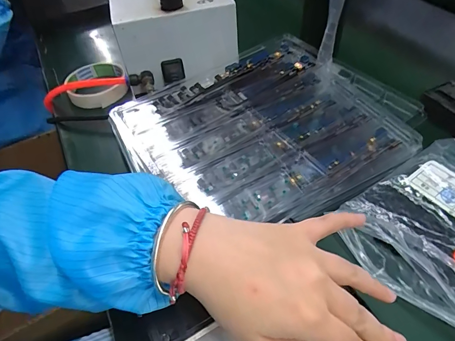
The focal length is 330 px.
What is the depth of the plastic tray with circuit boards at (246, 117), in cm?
36.1
